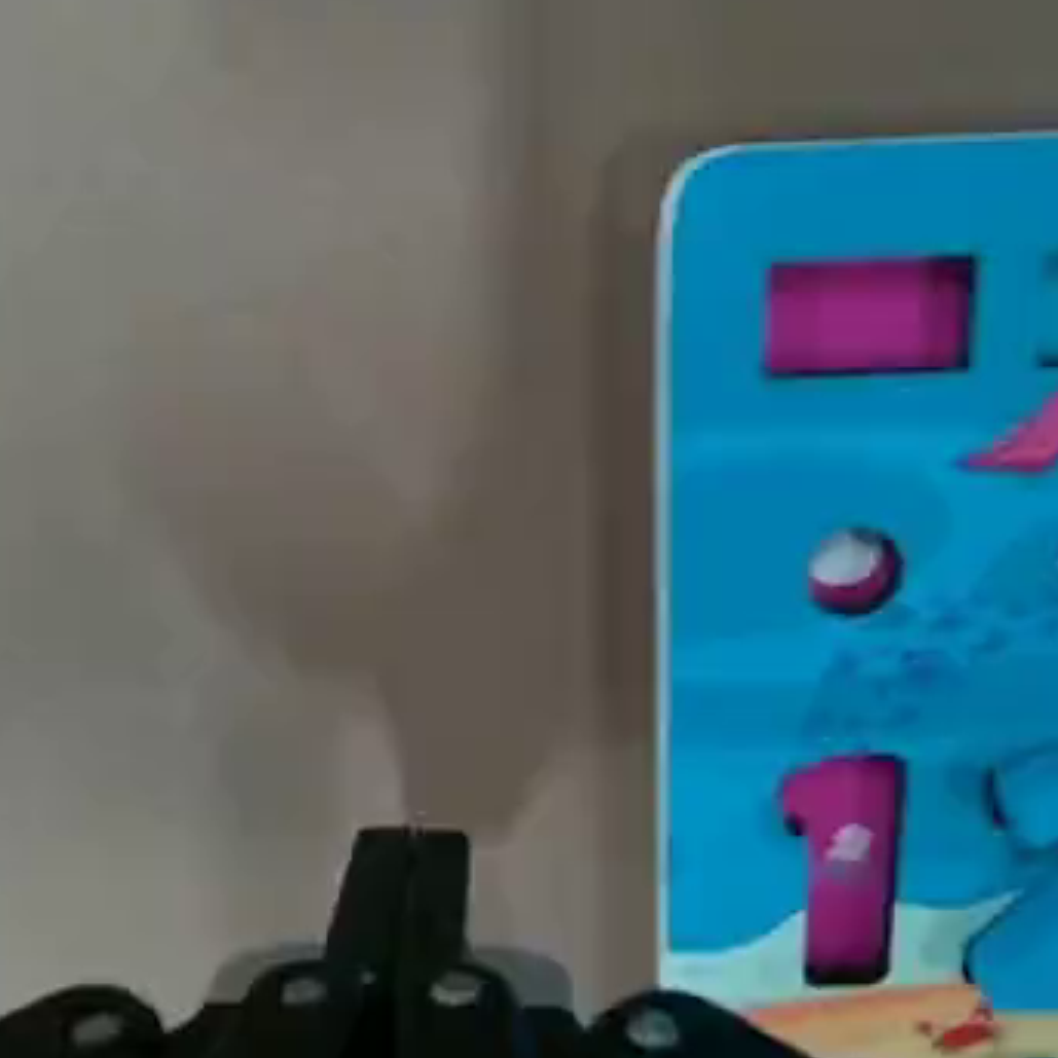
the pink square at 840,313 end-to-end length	0.025 metres
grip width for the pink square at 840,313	0.014 metres
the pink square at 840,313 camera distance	0.147 metres
